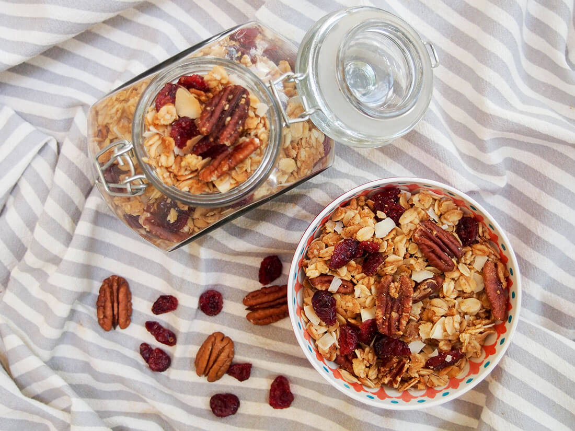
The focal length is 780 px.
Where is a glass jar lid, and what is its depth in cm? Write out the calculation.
Position in the image: (365, 76)
Opposite edges: (315, 23), (412, 127)
Size in pixels = sqrt((412 - 315)^2 + (127 - 23)^2) = 142 px
Real size ≈ 7.6 cm
Depth = focal length * real size / size in pixels = 780 * 7.6 / 142 = 41.7 cm
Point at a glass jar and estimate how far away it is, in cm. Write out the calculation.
Position in the image: (254, 125)
Opposite edges: (96, 182), (430, 44)
Size in pixels = sqrt((430 - 96)^2 + (182 - 44)^2) = 361 px
Real size ≈ 19.2 cm
Depth = focal length * real size / size in pixels = 780 * 19.2 / 361 = 41.5 cm
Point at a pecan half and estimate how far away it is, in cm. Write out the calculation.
Position in the image: (225, 115)
Opposite edges: (211, 139), (241, 85)
Size in pixels = sqrt((241 - 211)^2 + (139 - 85)^2) = 62 px
Real size ≈ 3.1 cm
Depth = focal length * real size / size in pixels = 780 * 3.1 / 62 = 39.0 cm
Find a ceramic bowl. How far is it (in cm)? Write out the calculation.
Position in the image: (473, 363)
Opposite edges: (339, 196), (463, 393)
Size in pixels = sqrt((463 - 339)^2 + (393 - 196)^2) = 233 px
Real size ≈ 13.3 cm
Depth = focal length * real size / size in pixels = 780 * 13.3 / 233 = 44.5 cm
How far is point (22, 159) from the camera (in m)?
0.51
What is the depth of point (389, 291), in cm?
44.4
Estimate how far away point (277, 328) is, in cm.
50.7
